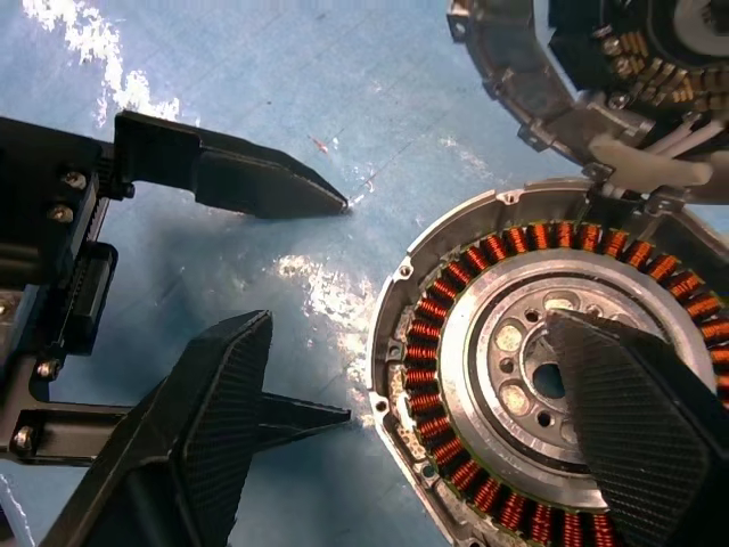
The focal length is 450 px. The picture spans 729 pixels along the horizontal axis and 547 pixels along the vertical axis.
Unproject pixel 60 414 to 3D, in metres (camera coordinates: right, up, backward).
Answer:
(-0.068, -0.032, -0.103)

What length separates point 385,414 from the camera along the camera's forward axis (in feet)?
0.364

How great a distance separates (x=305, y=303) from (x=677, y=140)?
11.5 cm

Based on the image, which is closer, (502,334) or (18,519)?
(502,334)

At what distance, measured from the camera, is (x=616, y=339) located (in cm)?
7.9

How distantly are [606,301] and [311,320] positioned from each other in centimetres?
9.1

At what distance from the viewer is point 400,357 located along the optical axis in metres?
0.122

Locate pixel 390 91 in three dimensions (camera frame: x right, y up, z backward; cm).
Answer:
(1.3, 7.6, -18.7)

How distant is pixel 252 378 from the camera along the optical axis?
3.59 inches

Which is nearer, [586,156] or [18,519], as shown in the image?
[586,156]

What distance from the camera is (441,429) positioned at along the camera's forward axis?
4.43 inches

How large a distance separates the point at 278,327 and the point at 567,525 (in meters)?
0.103

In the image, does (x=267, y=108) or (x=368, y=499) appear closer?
(x=368, y=499)

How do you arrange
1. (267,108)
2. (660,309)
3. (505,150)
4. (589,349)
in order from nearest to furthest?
(589,349) → (660,309) → (505,150) → (267,108)

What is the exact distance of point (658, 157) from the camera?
9.9 centimetres

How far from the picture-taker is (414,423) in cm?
11.4

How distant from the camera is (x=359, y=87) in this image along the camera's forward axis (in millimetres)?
191

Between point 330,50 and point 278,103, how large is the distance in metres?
0.035

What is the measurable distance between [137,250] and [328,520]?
0.126 metres

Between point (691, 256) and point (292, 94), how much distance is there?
160 mm

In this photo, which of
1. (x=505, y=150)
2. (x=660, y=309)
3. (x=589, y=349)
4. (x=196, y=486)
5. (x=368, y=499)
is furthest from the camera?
(x=505, y=150)

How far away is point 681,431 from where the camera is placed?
2.43 inches

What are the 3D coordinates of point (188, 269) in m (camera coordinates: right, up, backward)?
(-0.066, 0.002, -0.174)
